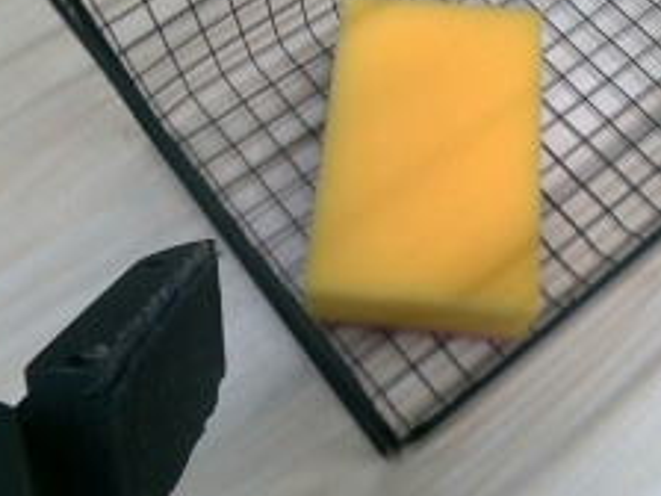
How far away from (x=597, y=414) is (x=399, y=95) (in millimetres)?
120

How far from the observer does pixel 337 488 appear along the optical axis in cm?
20.0

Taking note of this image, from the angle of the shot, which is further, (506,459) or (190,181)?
(190,181)

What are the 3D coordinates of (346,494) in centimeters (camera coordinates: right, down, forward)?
(0.6, 7.6, 19.9)

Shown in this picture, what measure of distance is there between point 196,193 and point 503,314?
114mm

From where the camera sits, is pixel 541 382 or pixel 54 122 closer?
pixel 541 382

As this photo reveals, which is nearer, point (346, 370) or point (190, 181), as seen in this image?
point (346, 370)

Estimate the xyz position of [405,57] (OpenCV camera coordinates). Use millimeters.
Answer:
(25, -62, 206)

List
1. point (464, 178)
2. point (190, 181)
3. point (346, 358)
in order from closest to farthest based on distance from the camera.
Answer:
point (464, 178)
point (346, 358)
point (190, 181)

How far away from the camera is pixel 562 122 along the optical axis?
9.13 inches

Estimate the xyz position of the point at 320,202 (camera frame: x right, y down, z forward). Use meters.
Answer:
(-0.003, -0.014, 0.193)

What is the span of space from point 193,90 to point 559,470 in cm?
18.7

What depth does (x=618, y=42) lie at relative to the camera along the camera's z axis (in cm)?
24.1

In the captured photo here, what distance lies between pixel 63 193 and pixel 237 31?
89 millimetres

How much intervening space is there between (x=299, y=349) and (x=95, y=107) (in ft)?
0.40

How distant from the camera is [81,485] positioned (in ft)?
0.23

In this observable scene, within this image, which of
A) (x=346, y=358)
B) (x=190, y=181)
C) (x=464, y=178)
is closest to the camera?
(x=464, y=178)

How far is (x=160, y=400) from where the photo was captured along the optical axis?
7.8 centimetres

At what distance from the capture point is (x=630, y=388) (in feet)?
0.66

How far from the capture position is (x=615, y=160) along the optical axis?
0.739 feet

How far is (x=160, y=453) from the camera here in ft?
0.26

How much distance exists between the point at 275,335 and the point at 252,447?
36 millimetres

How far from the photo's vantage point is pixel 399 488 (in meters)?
0.20
